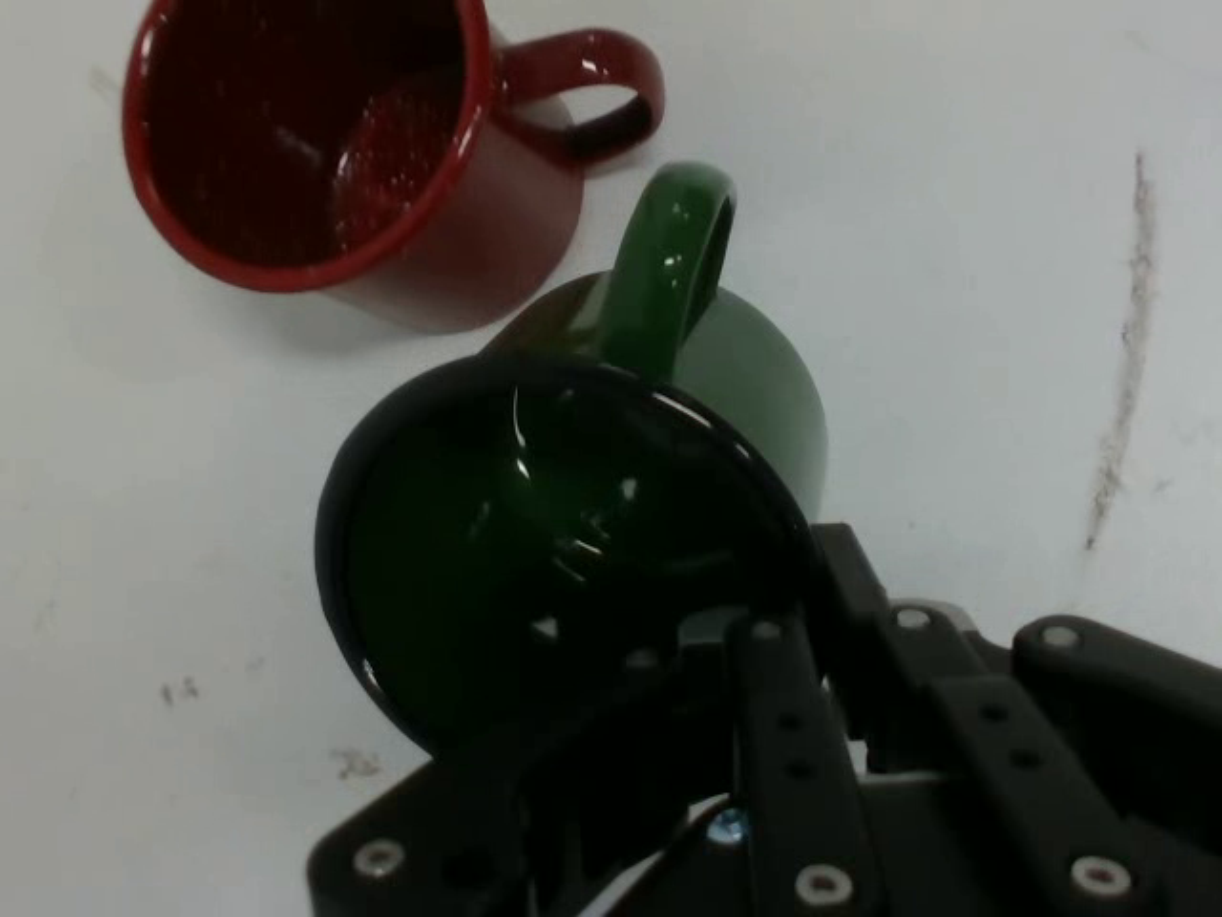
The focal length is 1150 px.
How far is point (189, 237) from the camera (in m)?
0.290
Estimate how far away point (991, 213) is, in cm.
31.8
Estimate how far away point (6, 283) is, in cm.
41.4
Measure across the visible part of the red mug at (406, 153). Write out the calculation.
True size: about 12.6 cm
Edge pixels: (125, 91), (582, 192)
Size in the image = sqrt((582 - 125)^2 + (192 - 91)^2) = 468 px
